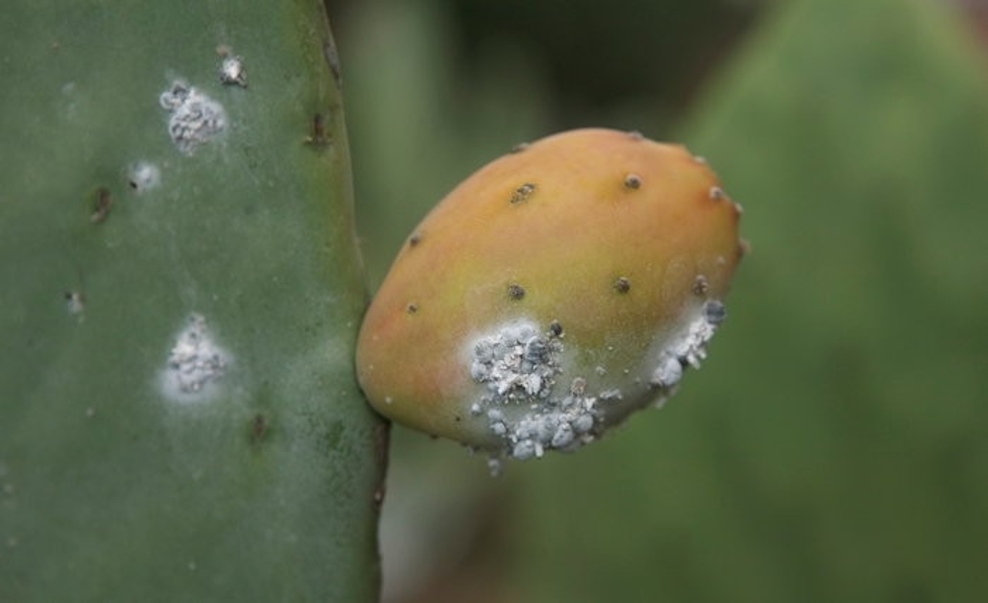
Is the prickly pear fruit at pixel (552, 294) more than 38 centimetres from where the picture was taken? No
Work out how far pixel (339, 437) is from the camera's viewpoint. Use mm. ~265 millimetres
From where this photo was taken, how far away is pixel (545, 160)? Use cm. ~25.2 centimetres
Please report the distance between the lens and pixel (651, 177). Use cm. ~24.9 centimetres
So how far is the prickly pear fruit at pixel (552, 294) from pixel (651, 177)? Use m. ~0.027 metres
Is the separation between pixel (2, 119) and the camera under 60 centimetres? Yes
